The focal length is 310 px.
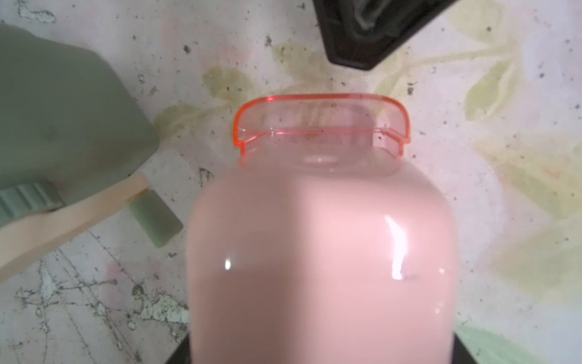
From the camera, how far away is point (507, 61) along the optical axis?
0.114 metres

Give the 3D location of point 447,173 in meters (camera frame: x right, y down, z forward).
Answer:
(0.066, -0.004, 0.127)

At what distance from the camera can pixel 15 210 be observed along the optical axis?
0.092 metres

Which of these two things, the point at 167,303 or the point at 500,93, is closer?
the point at 500,93

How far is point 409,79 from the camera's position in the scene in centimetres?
12.3

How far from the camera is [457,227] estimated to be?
0.426 ft

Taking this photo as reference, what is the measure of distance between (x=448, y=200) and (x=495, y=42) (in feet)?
0.207

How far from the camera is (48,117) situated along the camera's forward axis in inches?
3.93

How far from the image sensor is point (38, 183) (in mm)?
99

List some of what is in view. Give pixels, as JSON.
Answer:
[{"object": "pencil sharpener", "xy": [323, 280]}]

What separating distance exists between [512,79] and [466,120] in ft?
0.077

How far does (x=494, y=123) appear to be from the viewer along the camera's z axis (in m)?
0.120

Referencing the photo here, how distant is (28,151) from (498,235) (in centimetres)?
16.3

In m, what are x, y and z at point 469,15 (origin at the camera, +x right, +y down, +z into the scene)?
(0.072, -0.063, 0.114)

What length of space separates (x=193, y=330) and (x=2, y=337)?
18.3 cm

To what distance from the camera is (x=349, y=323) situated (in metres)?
0.058

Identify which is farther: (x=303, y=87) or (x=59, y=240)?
(x=303, y=87)

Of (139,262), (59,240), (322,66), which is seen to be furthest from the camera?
(139,262)
